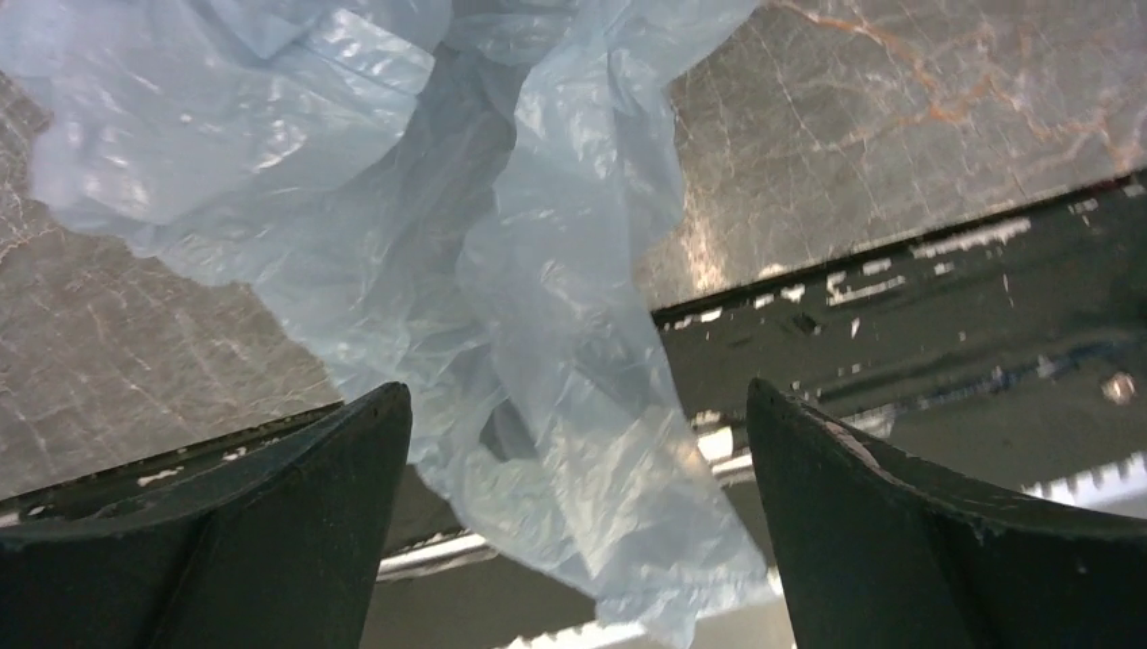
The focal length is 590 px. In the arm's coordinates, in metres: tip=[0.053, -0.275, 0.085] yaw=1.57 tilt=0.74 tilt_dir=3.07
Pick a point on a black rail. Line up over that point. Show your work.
Black rail: pixel (947, 311)
Going straight down, the gripper lands at: (564, 346)
Error right in the picture ≈ 0.150 m
Error up in the picture ≈ 0.012 m
Picture right, in the arm's axes = (cos(yaw), sin(yaw)) = (cos(1.57), sin(1.57)) = (0.001, 1.000)
Picture up, in the arm's axes = (-sin(yaw), cos(yaw)) = (-1.000, 0.001)
Move = error right · picture right + error up · picture up = 0.150 · (0.001, 1.000) + 0.012 · (-1.000, 0.001) = (-0.012, 0.150) m
Goal = tip + move = (0.053, -0.275) + (-0.012, 0.150) = (0.041, -0.125) m
Length of the move = √((-0.012)² + 0.150²) = 0.150 m
Lined up before moving (within 0.02 m)? 0.150 ≥ 0.02, so no
